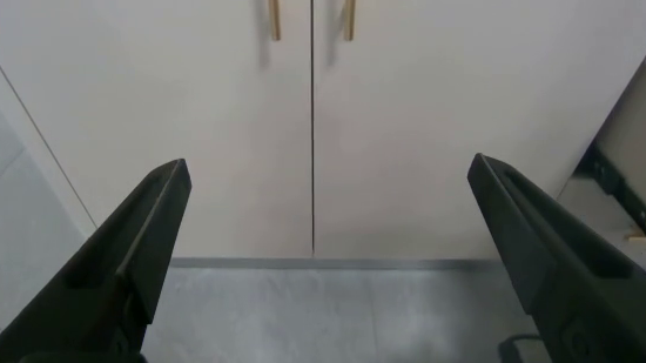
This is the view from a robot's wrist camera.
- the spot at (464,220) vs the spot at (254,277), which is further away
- The spot at (254,277), by depth.
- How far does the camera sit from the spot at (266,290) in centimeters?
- Around 85 centimetres.
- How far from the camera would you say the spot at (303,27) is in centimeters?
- Estimated at 45 centimetres.
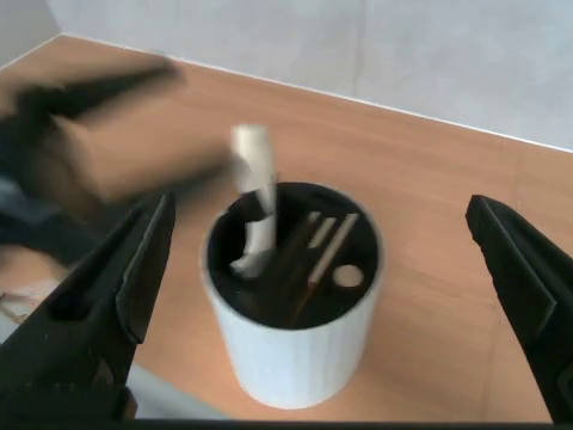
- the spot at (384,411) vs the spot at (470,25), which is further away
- The spot at (470,25), by depth.
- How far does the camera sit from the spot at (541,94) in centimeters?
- Around 61 centimetres.
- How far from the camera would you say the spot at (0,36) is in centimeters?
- Estimated at 85 centimetres.
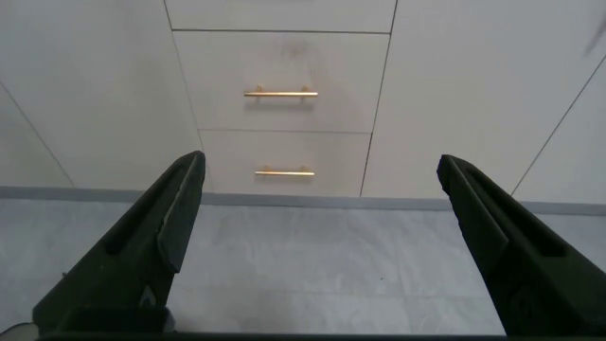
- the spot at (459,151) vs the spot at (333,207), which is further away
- The spot at (333,207), by depth.
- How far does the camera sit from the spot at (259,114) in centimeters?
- Around 68 centimetres.
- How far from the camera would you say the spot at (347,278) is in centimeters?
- Estimated at 80 centimetres.
